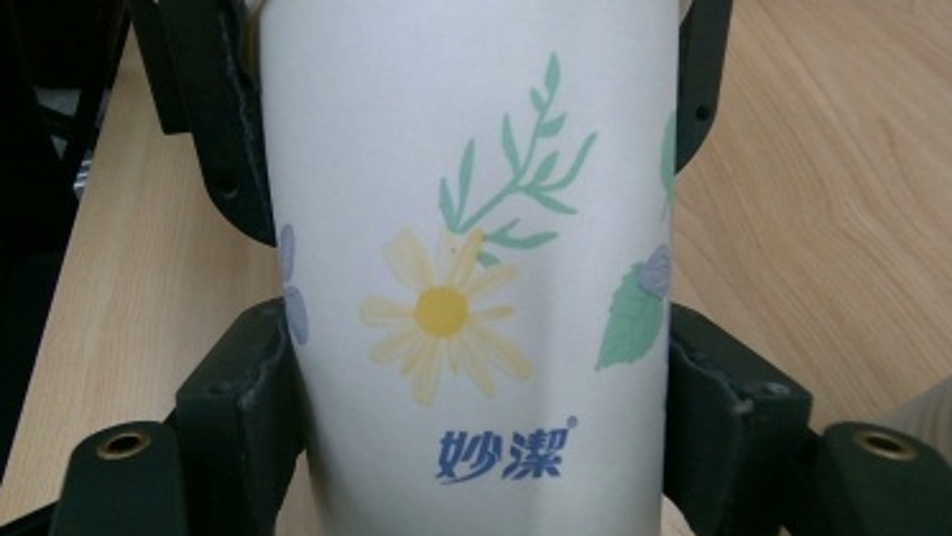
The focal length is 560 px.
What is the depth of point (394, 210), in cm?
6.4
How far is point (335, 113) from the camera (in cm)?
6.4
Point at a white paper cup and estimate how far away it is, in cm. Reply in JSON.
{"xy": [470, 121], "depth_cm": 6.0}
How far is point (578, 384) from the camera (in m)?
0.067
